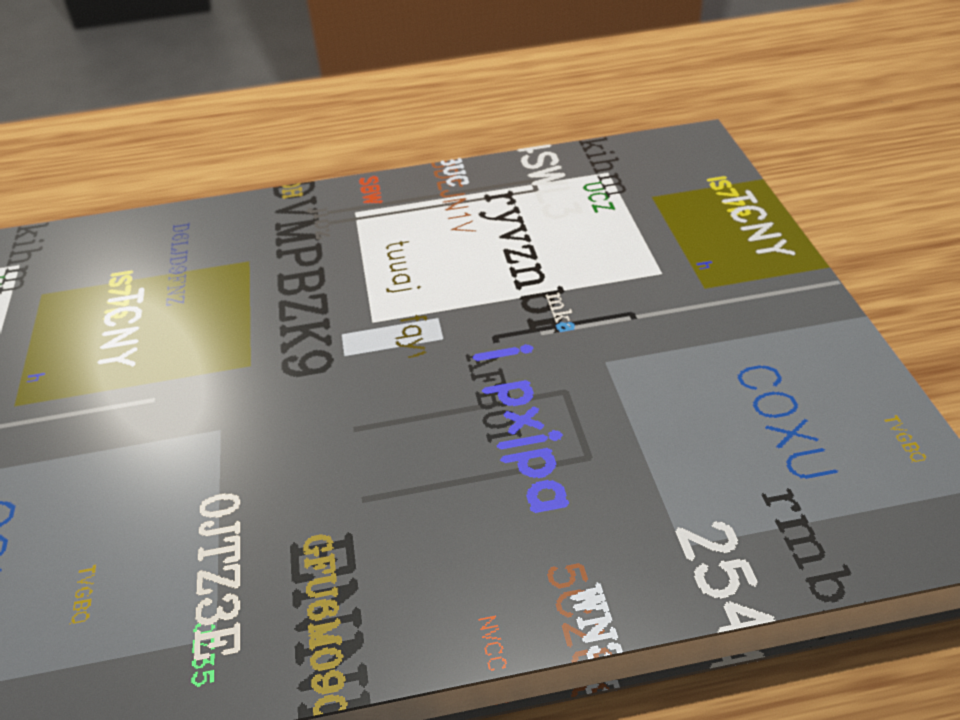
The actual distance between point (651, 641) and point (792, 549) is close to 1.3 inches.
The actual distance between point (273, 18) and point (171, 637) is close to 73.5 inches.
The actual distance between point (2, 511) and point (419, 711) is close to 3.6 inches.
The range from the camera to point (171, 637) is 6.3 inches.
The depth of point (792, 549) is 6.5 inches.
